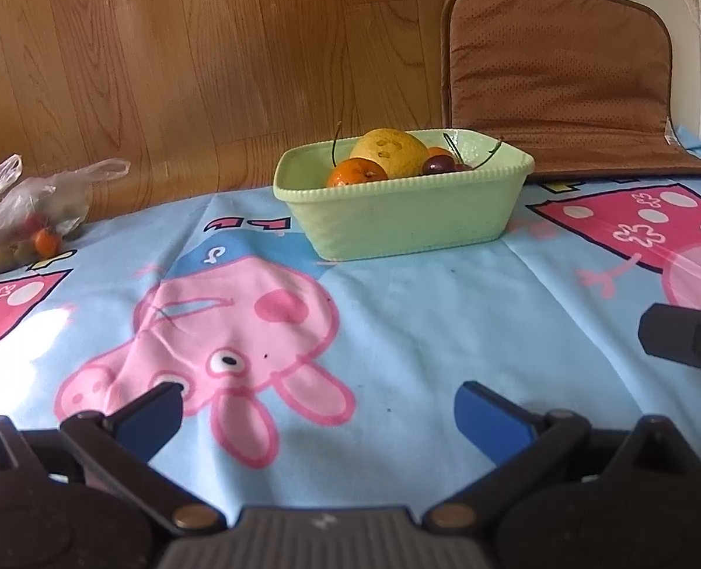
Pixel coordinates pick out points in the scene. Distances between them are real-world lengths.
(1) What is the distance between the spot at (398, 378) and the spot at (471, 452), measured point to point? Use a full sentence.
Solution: The vector from the spot at (398, 378) to the spot at (471, 452) has a length of 49 mm.
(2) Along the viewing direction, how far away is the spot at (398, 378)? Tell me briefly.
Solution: The spot at (398, 378) is at a depth of 184 mm.
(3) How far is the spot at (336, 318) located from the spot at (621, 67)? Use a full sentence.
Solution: The Euclidean distance from the spot at (336, 318) to the spot at (621, 67) measures 547 mm.
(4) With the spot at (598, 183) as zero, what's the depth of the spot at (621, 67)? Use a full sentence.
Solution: Behind the spot at (598, 183), at a greater camera distance, sits the spot at (621, 67), by 87 mm.
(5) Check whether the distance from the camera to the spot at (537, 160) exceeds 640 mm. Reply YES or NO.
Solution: NO.
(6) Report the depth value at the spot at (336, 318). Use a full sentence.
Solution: The distance from the camera to the spot at (336, 318) is 229 mm.
